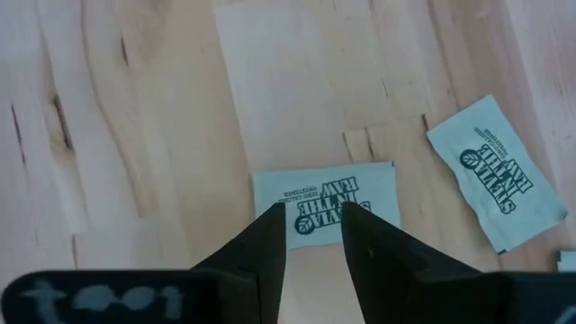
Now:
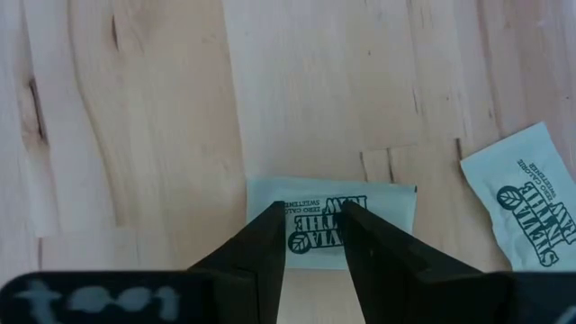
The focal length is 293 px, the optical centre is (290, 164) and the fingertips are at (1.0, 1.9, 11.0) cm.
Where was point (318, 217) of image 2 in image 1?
[317, 201]
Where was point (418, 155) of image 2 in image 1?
[391, 131]
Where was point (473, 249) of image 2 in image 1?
[446, 208]
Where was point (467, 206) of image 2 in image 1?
[437, 171]
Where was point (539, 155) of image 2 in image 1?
[491, 121]
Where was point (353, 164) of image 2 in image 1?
[338, 145]
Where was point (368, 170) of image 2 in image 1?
[351, 148]
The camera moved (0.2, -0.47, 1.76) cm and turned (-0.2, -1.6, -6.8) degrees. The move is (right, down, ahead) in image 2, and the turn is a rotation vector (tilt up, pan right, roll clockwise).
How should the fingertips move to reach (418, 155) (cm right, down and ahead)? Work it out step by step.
Same point in image 1: (391, 131)
Lens distortion: small
Without the rotation = (391, 131) rotated by (0.2, 1.6, 6.8) degrees = (404, 142)
Parallax in x = 404 - 418 = -14 px
Pixels from centre = 404 - 290 = 114 px
Depth = (focal length × move right - pixels from centre × move ahead) / parallax = (293 × 0.2 - 114 × 1.76) / (-14) = (58.6 - 200.64) / (-14) = -142.04 / (-14) = 10.1 cm
Right of the camera = (x - centre x) × depth / focal length = (418 - 290) × 10.1 / 293 = 4.4 cm
Down from the camera = (y - centre y) × depth / focal length = (155 - 164) × 10.1 / 293 = -0.3 cm
Offset = (right, down, depth) - fingertips = (4.4, -0.3, 10.1) - (1.0, 1.9, 11.0) = (3.4, -2.2, -0.9) cm
Between the fingers? no
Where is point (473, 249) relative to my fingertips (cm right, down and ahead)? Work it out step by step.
Same point in image 1: (446, 208)
Lens distortion: small
Without the rotation = (446, 208) rotated by (0.2, 1.6, 6.8) degrees = (450, 227)
Parallax in x = 450 - 473 = -23 px
Pixels from centre = 450 - 290 = 160 px
Depth = (focal length × move right - pixels from centre × move ahead) / parallax = (293 × 0.2 - 160 × 1.76) / (-23) = (58.6 - 281.6) / (-23) = -223 / (-23) = 9.7 cm
Right of the camera = (x - centre x) × depth / focal length = (473 - 290) × 9.7 / 293 = 6.1 cm
Down from the camera = (y - centre y) × depth / focal length = (249 - 164) × 9.7 / 293 = 2.8 cm
Offset = (right, down, depth) - fingertips = (6.1, 2.8, 9.7) - (1.0, 1.9, 11.0) = (5.1, 0.9, -1.3) cm
Between the fingers? no
